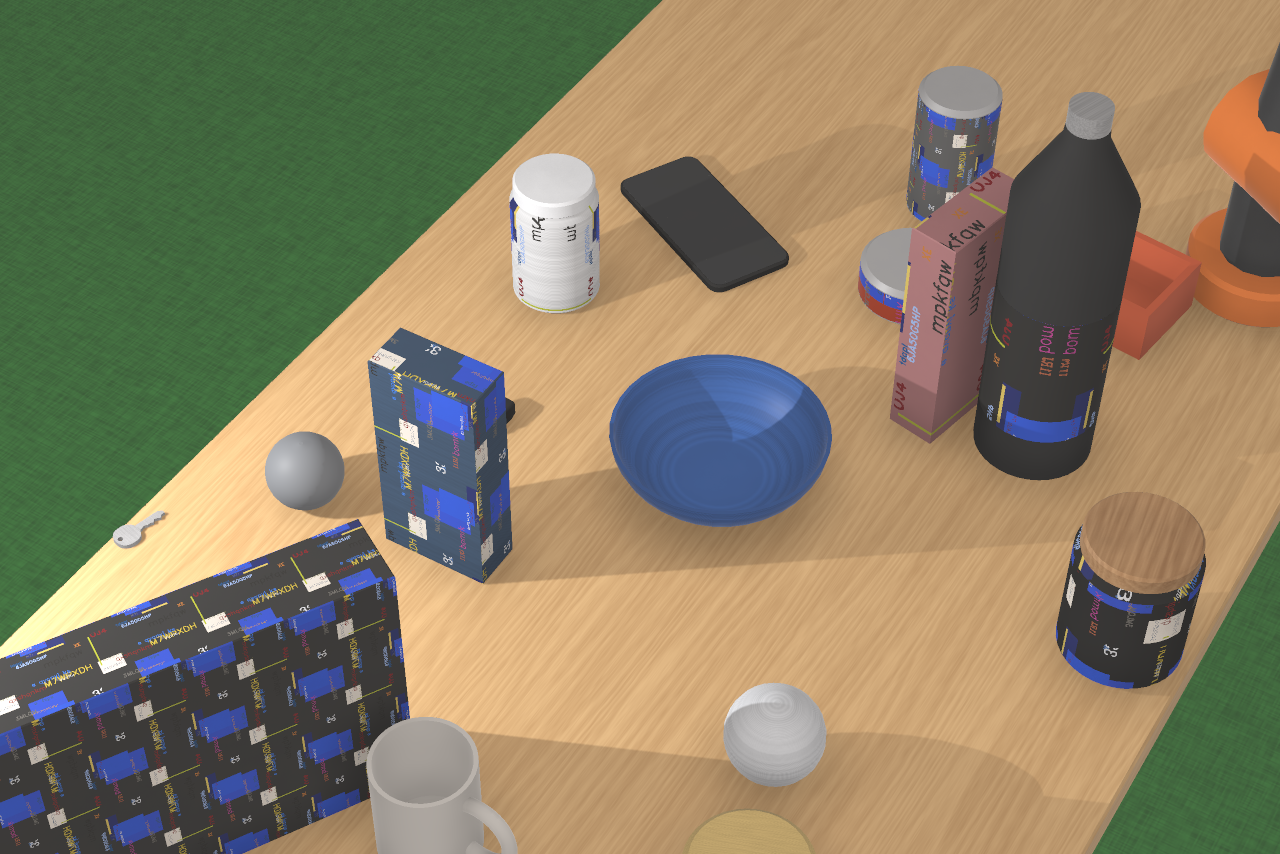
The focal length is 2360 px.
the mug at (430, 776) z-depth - 5.0 ft.
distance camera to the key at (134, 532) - 5.5 ft.
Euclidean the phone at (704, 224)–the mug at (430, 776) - 1.9 ft.
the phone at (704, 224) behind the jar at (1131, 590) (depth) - 1.3 ft.
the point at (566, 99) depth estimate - 6.7 ft.
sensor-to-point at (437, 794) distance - 5.0 ft.
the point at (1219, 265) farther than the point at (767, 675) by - 0.8 ft.
